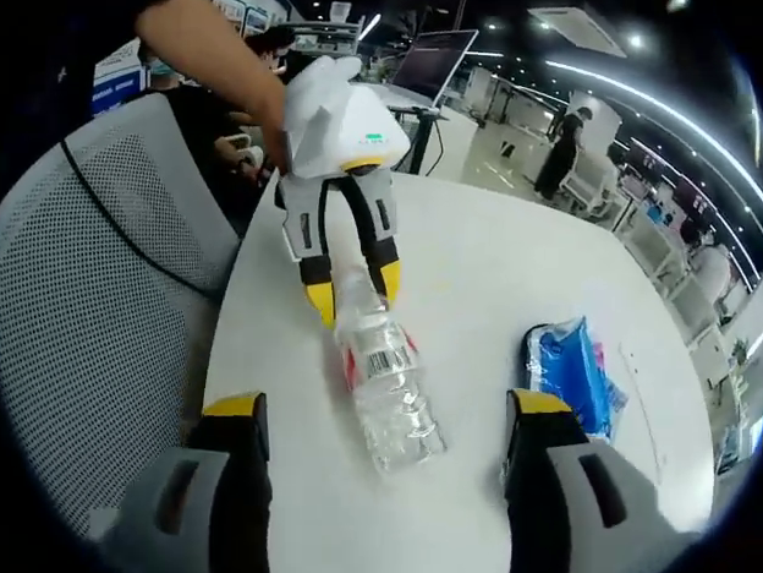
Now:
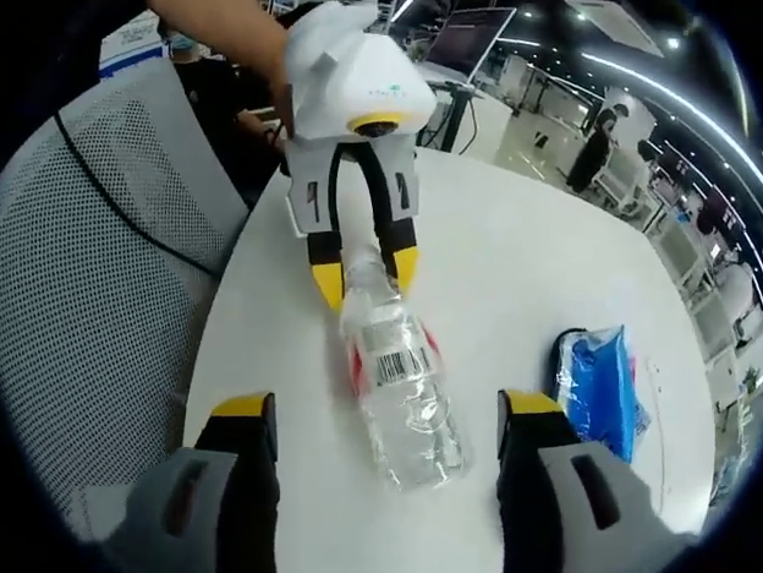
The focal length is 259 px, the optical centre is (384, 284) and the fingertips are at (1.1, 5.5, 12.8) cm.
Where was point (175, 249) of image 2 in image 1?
[174, 273]
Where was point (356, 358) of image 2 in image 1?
[349, 358]
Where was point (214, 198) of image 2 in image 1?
[207, 226]
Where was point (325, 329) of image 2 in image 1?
[321, 340]
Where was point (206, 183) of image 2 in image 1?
[198, 211]
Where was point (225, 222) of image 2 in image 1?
[217, 246]
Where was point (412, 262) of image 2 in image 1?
[396, 275]
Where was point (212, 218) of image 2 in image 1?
[203, 243]
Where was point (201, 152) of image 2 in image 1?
[193, 182]
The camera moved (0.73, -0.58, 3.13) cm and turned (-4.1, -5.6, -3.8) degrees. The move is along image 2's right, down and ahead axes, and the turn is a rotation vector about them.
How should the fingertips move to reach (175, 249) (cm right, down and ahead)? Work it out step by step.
Match in image 1: (174, 273)
Lens distortion: too large to triangulate
Estimated depth ≈ 16.4 cm
Right of the camera ≈ -17.7 cm
Down from the camera ≈ -3.0 cm
From the fingertips = (right, down, depth) - fingertips = (-17.7, -3.0, 16.4) - (1.1, 5.5, 12.8) = (-18.8, -8.5, 3.6) cm
Is that point where the fingertips would close? no
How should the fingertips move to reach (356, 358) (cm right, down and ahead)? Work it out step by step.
Match in image 1: (349, 358)
Lens distortion: small
Corrected for the turn = (349, 358) rotated by (4.1, 5.6, 3.8) degrees = (371, 336)
Shift in y = 336 - 358 = -22 px
Pixels from centre = 336 - 284 = 52 px
Depth = (focal length × move down - pixels from centre × move ahead) / shift = (259 × (-0.58) - 52 × 3.13) / (-22) = (-150.22 - 162.76) / (-22) = -312.98 / (-22) = 14.2 cm
Right of the camera = (x - centre x) × depth / focal length = (356 - 384) × 14.2 / 259 = -1.5 cm
Down from the camera = (y - centre y) × depth / focal length = (358 - 284) × 14.2 / 259 = 4.1 cm
From the fingertips = (right, down, depth) - fingertips = (-1.5, 4.1, 14.2) - (1.1, 5.5, 12.8) = (-2.6, -1.4, 1.4) cm
Is that point where the fingertips would close? maybe
